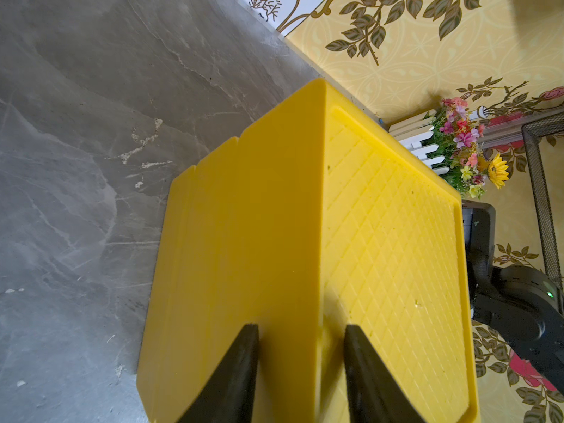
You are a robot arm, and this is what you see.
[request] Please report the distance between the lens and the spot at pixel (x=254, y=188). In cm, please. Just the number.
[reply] 12.4
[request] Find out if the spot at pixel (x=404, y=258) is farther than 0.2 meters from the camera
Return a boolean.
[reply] False
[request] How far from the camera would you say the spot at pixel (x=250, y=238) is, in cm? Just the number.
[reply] 11.9
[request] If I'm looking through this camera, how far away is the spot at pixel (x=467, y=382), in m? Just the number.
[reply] 0.164
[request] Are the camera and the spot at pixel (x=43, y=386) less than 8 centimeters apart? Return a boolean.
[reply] False
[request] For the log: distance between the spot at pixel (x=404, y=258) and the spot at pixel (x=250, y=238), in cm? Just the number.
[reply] 8.6
